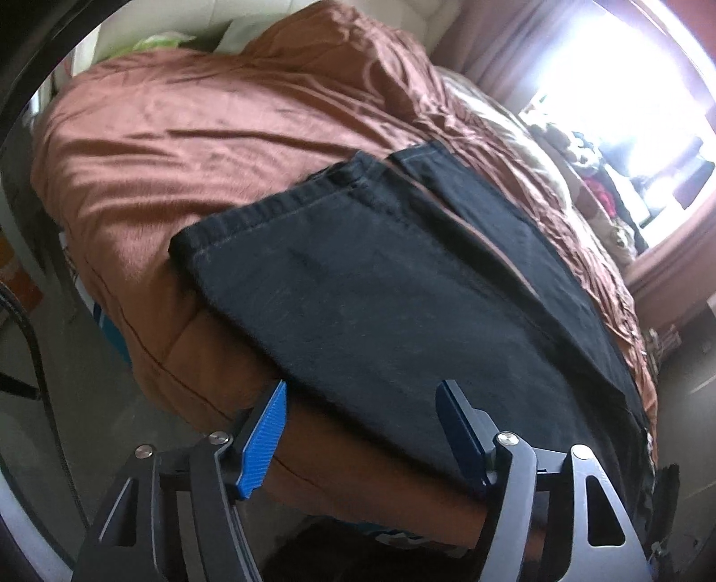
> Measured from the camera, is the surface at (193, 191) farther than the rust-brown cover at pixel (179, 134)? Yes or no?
No
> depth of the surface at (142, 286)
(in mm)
105 mm from the camera.
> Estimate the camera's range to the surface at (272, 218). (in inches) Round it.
It's about 6 in away.
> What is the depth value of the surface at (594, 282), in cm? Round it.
The camera is 48 cm from the surface at (594, 282).
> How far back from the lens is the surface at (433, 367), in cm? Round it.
That's 15 cm.
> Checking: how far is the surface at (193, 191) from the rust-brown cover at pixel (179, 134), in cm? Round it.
10 cm or so.
